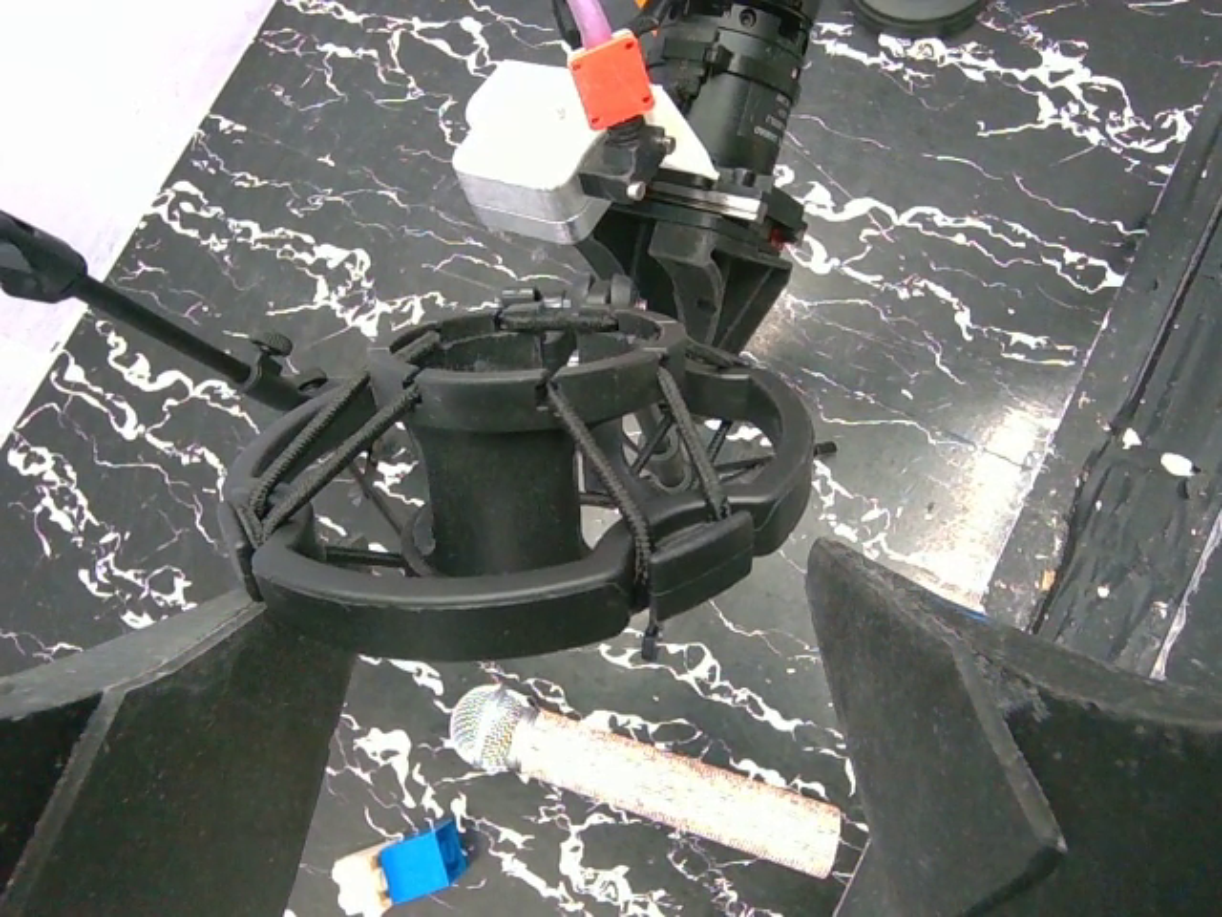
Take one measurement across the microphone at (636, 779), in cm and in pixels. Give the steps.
Real size ≈ 23.0 cm
Edge pixels: (454, 714), (834, 851)
Apparent size = √((834 − 454)² + (851 − 714)²) = 404 px
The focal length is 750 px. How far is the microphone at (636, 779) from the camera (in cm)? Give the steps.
Depth = focal length × real size / apparent size = 750 × 23.0 / 404 = 42.7 cm
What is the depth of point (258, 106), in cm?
62.6
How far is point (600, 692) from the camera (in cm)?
48.1
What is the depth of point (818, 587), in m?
0.14
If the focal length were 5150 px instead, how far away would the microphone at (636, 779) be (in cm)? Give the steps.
Depth = focal length × real size / apparent size = 5150 × 23.0 / 404 = 293.2 cm
